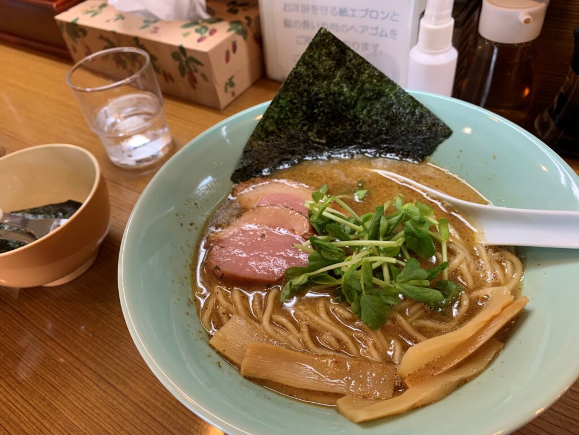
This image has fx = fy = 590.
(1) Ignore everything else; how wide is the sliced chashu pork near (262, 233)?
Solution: 62 mm
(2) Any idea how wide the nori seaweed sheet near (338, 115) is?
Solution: 99 mm
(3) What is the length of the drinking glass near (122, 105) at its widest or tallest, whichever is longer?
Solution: 79 mm
